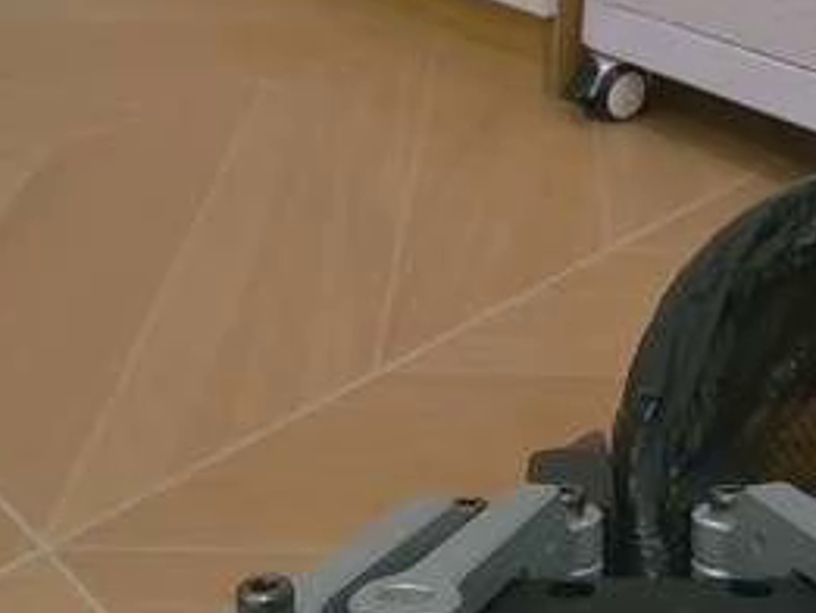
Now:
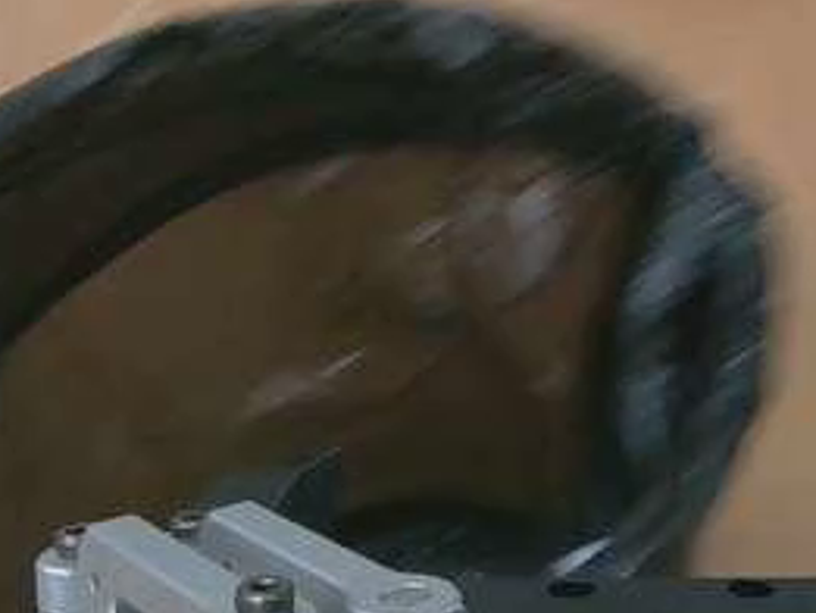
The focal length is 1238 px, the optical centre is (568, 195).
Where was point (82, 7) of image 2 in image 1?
[492, 265]
